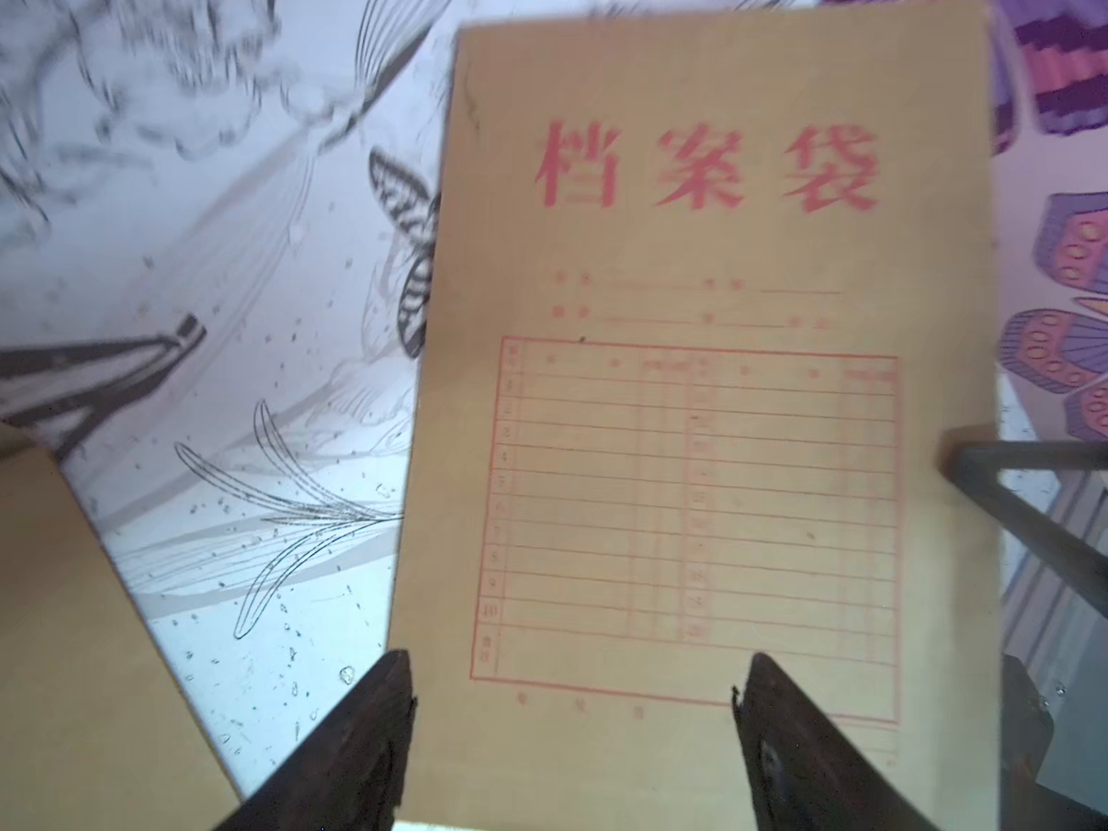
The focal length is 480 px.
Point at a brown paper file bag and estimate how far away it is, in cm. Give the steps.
Location: (713, 314)
Endpoints: (417, 422), (987, 422)
Apparent size = 987 - 417 = 570 px
Real size ≈ 24.1 cm
Distance = focal length × real size / apparent size = 480 × 24.1 / 570 = 20.3 cm
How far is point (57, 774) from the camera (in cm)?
15.5
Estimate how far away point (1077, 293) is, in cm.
37.1
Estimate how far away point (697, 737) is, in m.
0.191
